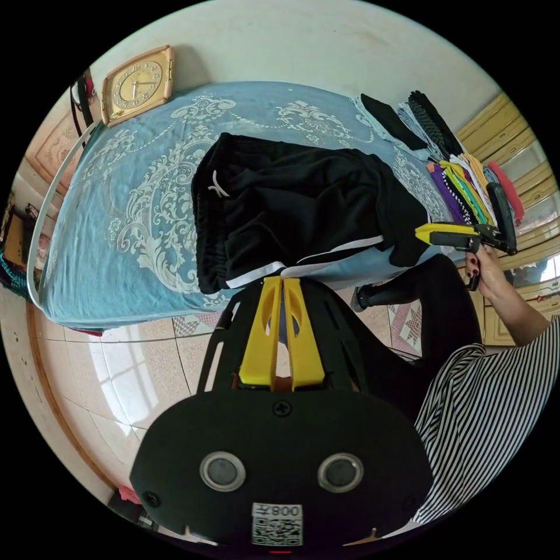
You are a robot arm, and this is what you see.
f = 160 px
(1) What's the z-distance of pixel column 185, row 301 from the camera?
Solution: roughly 30.4 cm
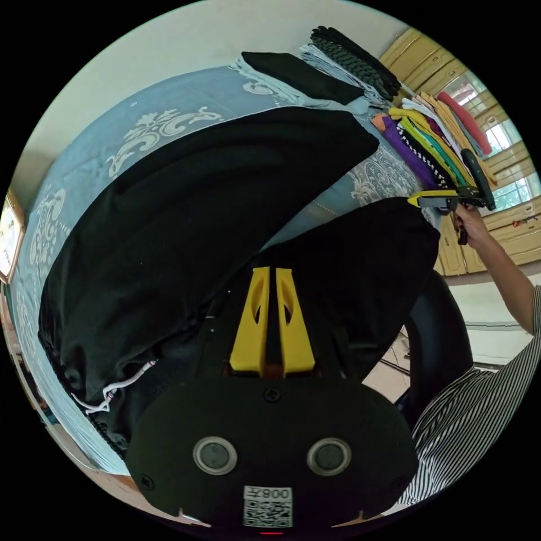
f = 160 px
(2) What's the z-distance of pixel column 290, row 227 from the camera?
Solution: roughly 24.2 cm
